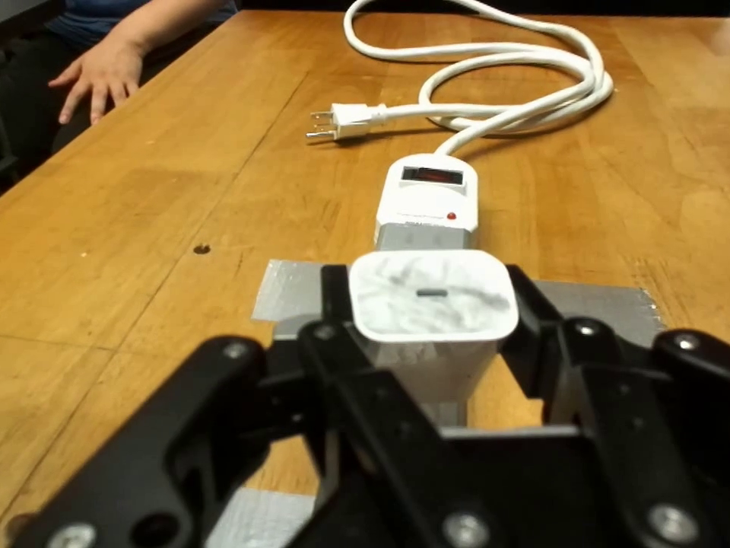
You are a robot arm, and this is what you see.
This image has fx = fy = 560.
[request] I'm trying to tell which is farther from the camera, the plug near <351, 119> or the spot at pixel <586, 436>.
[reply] plug near <351, 119>
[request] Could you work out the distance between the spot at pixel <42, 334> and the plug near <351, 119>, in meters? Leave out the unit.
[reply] 0.252
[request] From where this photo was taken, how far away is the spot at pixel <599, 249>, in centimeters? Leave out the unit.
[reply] 31.5
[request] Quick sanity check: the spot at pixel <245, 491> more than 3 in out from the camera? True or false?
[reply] true
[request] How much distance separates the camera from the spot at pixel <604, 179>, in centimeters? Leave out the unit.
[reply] 37.8
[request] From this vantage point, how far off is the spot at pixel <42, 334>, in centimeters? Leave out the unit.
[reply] 25.7
